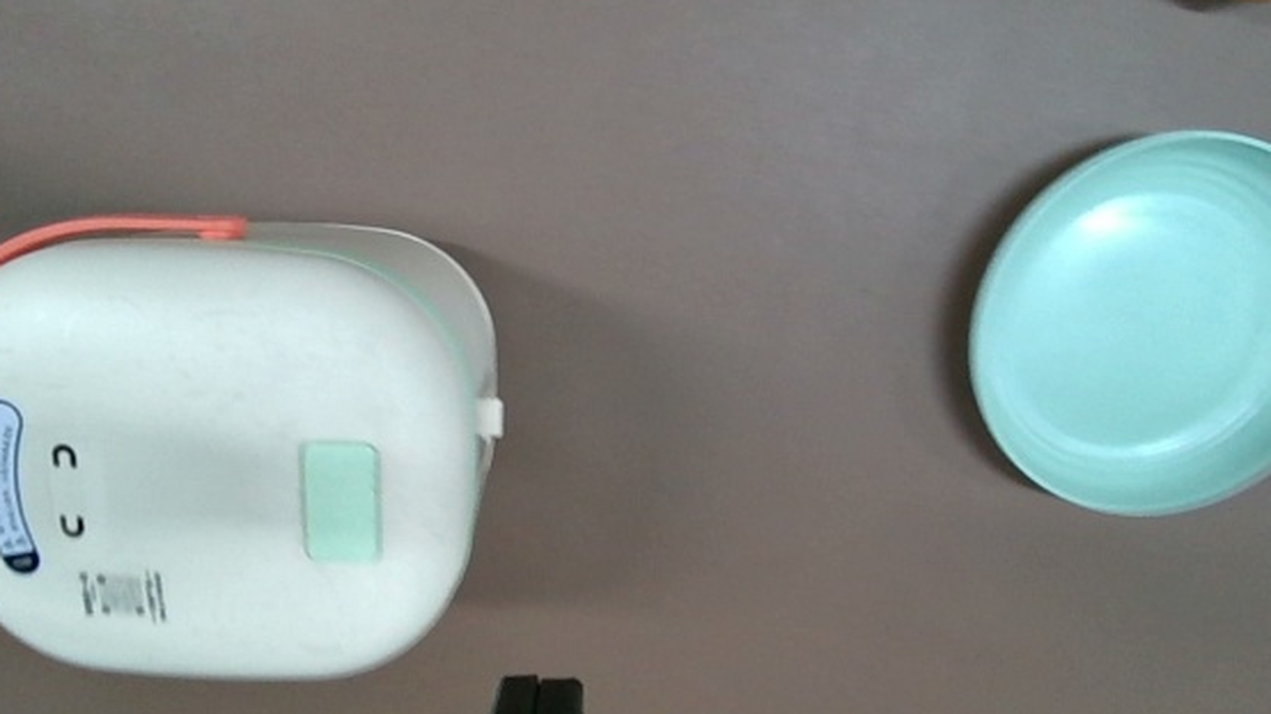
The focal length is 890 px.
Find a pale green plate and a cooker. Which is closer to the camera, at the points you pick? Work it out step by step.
Pale green plate: at (1155, 322), depth ≈ 46.5 cm
Cooker: at (205, 441), depth ≈ 29.5 cm
Comparison: 29.5 < 46.5
Closer: cooker
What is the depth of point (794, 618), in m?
0.518
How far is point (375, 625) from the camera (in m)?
0.318
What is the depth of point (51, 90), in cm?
44.0
